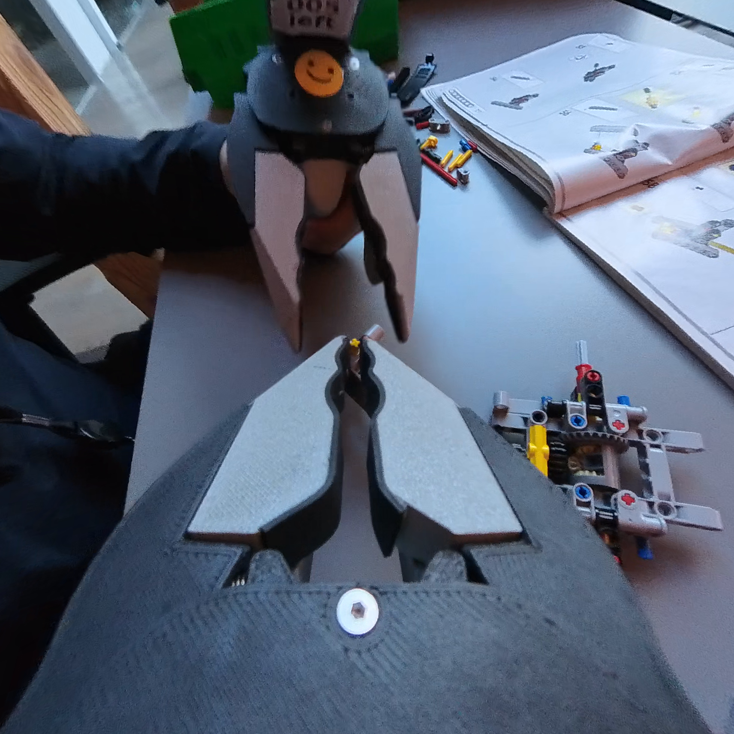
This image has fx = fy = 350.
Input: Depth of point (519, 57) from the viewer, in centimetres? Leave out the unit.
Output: 41.4
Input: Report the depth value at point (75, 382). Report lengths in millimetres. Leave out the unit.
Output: 321
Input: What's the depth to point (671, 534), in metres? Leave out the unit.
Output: 0.155
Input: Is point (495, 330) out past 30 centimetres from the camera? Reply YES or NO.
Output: NO
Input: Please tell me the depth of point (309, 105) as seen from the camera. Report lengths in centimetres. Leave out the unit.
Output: 18.0
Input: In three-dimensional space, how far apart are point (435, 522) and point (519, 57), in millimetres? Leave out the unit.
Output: 544
